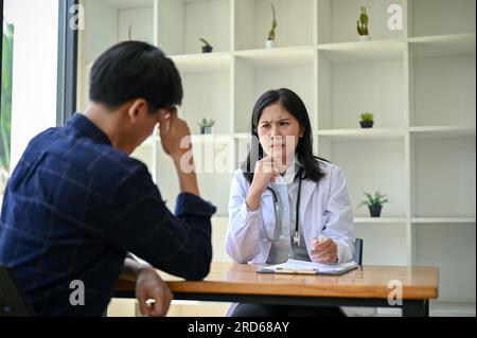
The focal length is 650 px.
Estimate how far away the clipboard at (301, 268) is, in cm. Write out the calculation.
Opposite edges: (261, 266), (354, 269)
True size: about 26.7 cm
Size in the image = sqrt((354 - 261)^2 + (269 - 266)^2) = 93 px
Depth = focal length * true size / size in the image = 650 * 26.7 / 93 = 186.6 cm
